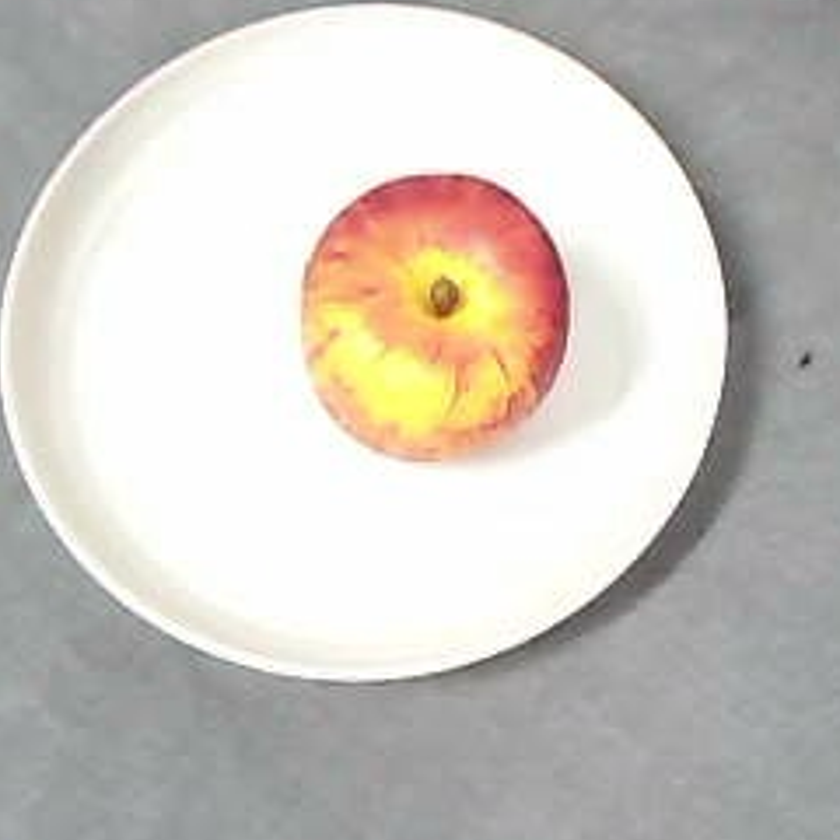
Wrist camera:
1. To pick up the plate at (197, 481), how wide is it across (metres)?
About 0.204 metres.
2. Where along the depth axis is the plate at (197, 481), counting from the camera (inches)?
The plate at (197, 481) sits about 17.5 inches away.
